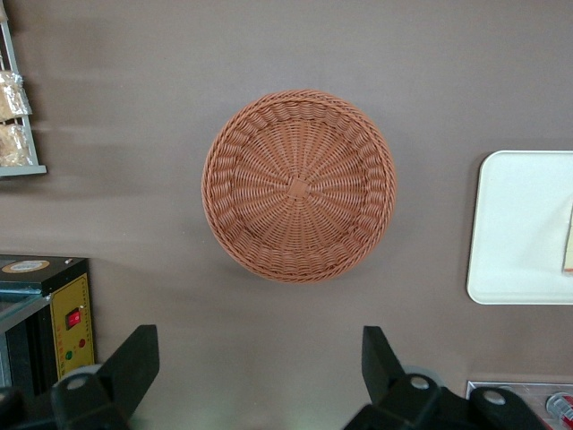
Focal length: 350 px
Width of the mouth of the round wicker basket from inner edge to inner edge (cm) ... 27.4
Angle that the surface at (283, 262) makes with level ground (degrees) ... 48
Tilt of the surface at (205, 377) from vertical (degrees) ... 90
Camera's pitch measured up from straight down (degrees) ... 11
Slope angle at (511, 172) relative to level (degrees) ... 0
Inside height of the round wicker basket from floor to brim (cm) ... 4.9
